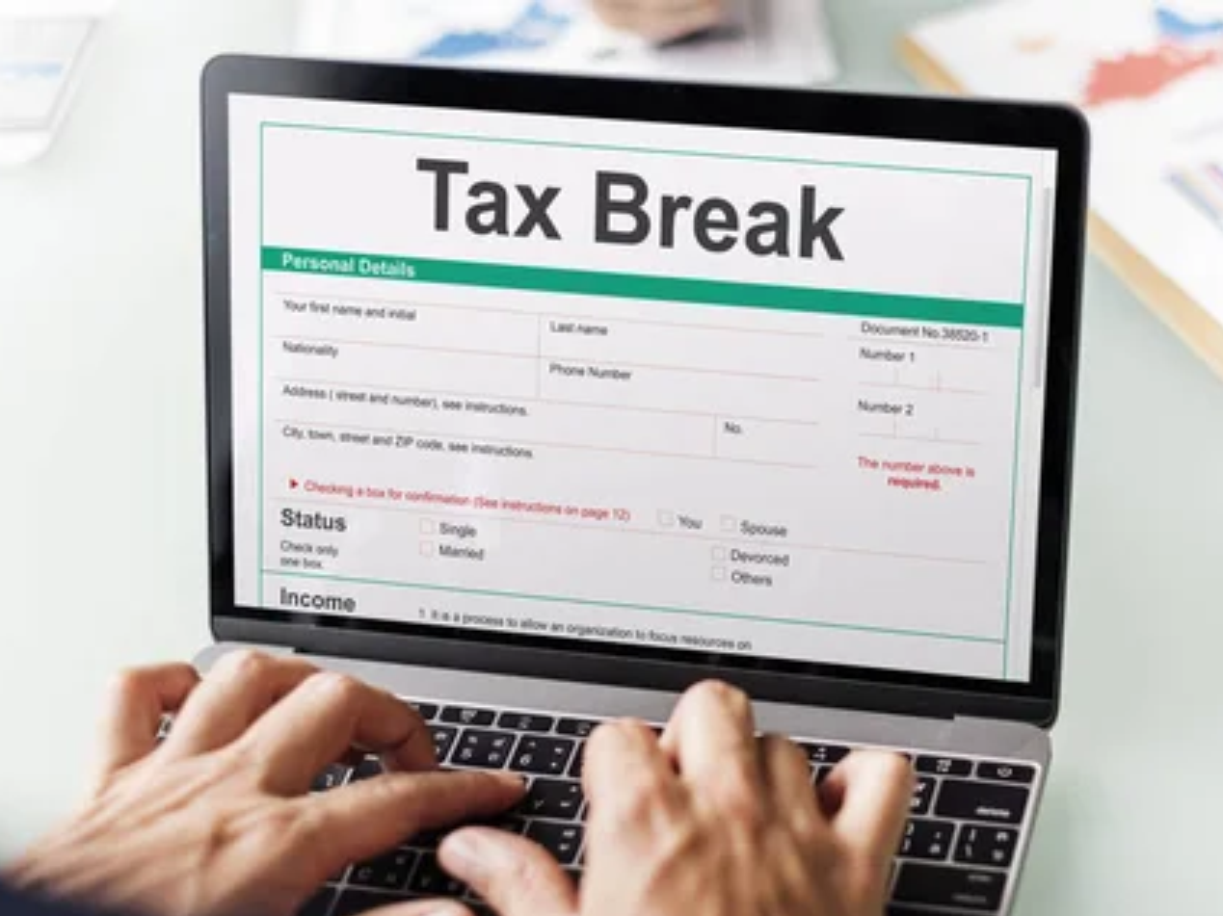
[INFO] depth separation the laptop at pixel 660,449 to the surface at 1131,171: 210 millimeters
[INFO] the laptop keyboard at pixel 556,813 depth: 1164 millimeters
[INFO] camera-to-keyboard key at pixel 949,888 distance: 1139 millimeters
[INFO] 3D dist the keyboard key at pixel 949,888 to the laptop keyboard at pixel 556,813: 117 millimeters
